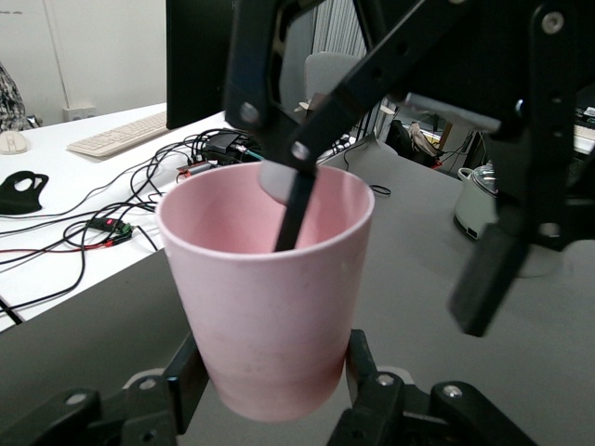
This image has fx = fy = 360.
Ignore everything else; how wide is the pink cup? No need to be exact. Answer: 0.05 m
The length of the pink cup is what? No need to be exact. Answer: 0.09 m
